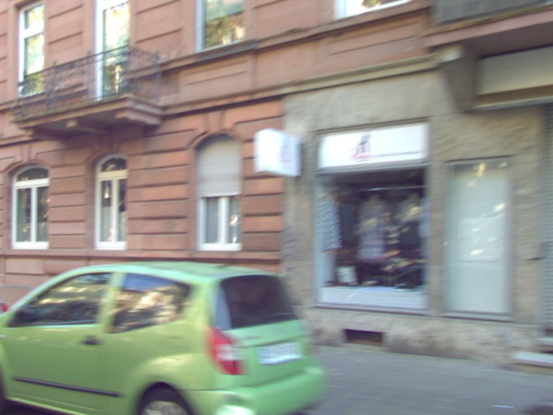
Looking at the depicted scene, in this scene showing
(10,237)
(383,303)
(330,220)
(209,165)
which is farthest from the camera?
(10,237)

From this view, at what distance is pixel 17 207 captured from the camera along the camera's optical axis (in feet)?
46.8

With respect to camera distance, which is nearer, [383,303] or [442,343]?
[442,343]

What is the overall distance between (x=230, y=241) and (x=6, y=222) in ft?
20.6

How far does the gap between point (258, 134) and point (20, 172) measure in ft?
22.2

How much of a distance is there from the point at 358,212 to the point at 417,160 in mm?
2939

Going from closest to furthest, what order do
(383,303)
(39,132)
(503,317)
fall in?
1. (503,317)
2. (383,303)
3. (39,132)

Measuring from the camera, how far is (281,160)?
9.47m

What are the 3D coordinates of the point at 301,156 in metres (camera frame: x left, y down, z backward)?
(-0.36, -0.76, -10.00)

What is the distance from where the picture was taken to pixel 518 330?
27.0ft

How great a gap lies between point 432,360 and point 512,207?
2.15 metres

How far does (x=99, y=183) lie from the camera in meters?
12.7

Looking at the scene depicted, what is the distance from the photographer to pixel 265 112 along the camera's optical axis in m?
10.4

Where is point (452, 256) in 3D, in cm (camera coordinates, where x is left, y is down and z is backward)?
(-229, 65, -885)

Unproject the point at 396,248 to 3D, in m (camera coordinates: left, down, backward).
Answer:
(-1.81, 0.63, -10.17)

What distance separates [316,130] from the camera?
32.5 feet

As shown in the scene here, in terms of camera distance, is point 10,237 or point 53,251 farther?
point 10,237

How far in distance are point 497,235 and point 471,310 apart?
1011mm

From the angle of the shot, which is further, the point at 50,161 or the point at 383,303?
the point at 50,161

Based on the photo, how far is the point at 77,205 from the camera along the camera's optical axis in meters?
12.6

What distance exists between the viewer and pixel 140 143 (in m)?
11.8

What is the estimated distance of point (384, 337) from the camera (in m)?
9.26

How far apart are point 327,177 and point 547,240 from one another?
320 cm
